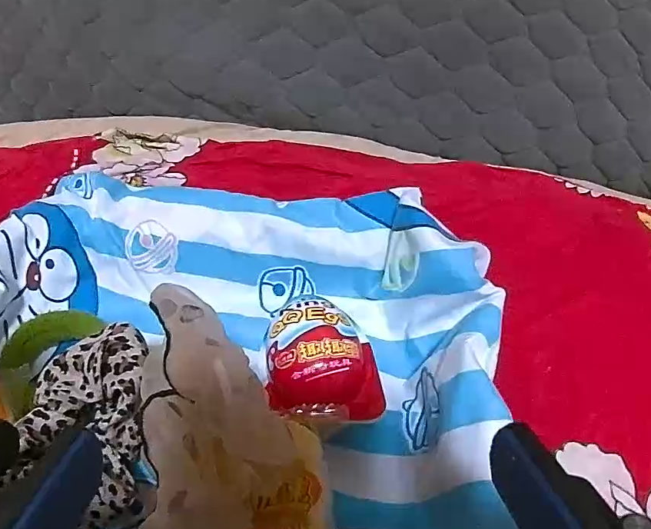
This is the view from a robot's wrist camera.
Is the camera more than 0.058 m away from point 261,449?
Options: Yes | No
Yes
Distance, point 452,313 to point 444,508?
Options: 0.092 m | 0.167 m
0.092 m
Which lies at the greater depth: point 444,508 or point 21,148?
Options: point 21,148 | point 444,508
point 21,148
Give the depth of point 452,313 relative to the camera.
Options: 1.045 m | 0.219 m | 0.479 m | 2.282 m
0.219 m
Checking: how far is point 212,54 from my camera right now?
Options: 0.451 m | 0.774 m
0.451 m
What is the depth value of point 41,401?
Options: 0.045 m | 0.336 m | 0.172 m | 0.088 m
0.172 m
